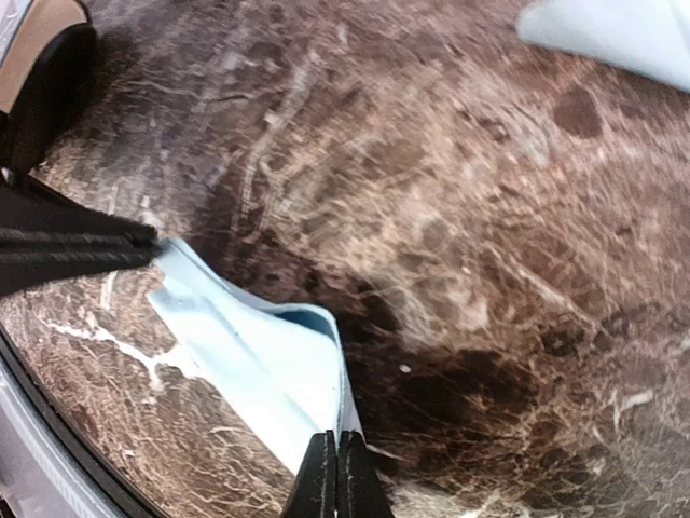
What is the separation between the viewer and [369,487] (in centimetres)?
6.6

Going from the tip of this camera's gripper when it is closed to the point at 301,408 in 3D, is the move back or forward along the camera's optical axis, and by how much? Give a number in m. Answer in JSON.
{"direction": "forward", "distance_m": 0.027}

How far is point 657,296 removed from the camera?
0.079m

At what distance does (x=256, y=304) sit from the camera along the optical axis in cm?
12.8

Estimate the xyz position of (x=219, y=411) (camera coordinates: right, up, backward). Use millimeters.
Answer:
(-50, -65, -145)

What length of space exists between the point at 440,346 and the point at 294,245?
0.193 feet

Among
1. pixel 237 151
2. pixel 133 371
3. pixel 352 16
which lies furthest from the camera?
pixel 133 371

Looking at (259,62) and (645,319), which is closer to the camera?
(645,319)

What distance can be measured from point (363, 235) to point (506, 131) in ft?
0.180

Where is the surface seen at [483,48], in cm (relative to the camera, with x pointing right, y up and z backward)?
(4.7, 6.7, -9.8)

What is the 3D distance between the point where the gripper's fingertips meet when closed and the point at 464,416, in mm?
42

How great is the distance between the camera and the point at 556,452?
91 mm

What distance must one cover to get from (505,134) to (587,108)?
0.092 feet

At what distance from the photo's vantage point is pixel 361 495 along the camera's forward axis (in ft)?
0.208

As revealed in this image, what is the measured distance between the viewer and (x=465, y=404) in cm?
10.4

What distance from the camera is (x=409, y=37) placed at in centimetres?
10.7

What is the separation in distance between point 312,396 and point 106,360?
0.462ft

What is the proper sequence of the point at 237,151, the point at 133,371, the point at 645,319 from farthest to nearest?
the point at 133,371 > the point at 237,151 > the point at 645,319

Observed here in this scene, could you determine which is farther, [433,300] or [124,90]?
[124,90]

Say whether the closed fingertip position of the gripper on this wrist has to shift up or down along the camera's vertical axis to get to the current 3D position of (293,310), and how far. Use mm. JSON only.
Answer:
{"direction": "up", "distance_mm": 35}

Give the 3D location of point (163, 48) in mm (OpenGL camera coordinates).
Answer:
(-89, 110, -157)

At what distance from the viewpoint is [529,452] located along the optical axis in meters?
0.095

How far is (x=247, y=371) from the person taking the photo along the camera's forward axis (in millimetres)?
133

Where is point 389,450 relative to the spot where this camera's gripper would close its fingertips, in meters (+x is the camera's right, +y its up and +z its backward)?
(0.018, -0.013, -0.021)

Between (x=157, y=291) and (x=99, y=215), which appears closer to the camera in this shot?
(x=99, y=215)

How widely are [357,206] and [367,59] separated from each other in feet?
0.169
